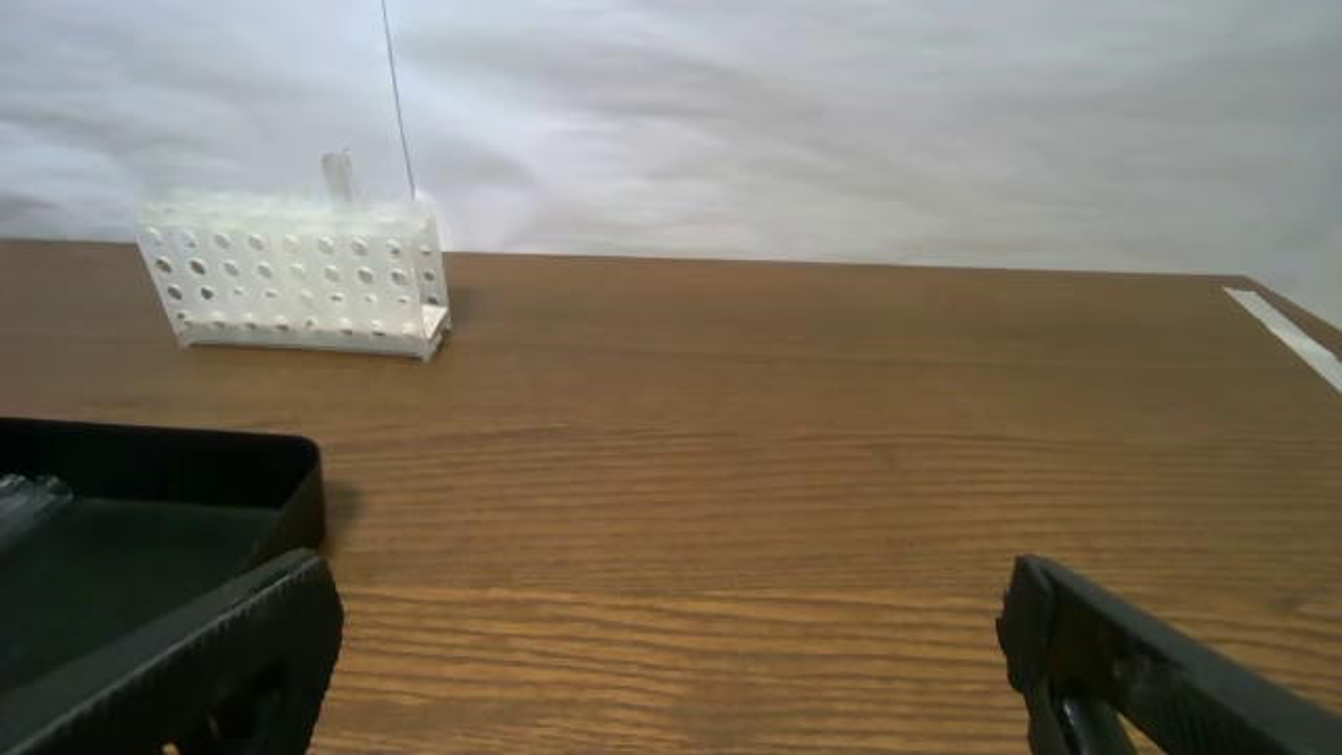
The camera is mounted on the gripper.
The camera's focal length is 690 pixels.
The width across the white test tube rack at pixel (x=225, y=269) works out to 0.098 m.
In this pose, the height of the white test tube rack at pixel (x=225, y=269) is 0.092 m.
